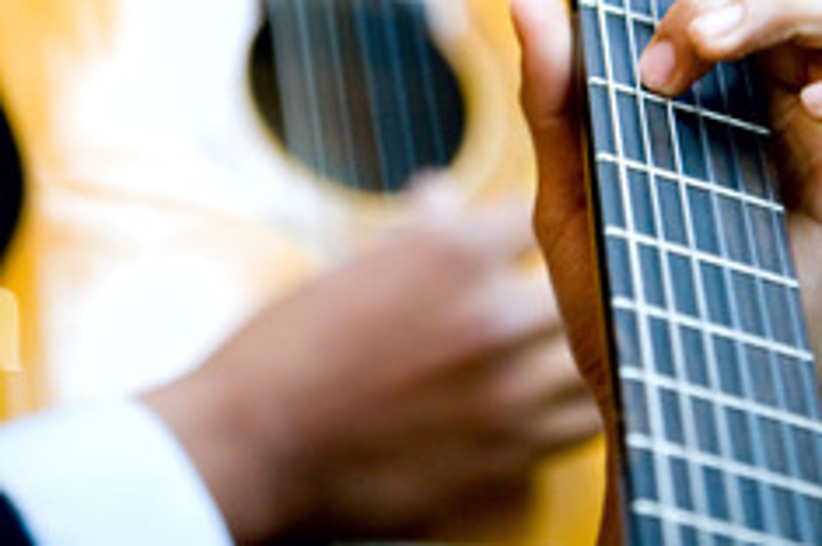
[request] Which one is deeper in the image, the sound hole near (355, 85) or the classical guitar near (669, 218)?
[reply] sound hole
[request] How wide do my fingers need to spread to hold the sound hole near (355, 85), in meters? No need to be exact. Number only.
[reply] 0.09
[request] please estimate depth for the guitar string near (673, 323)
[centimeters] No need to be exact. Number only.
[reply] 87
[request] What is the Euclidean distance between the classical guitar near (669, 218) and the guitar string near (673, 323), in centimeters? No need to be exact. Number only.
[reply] 3
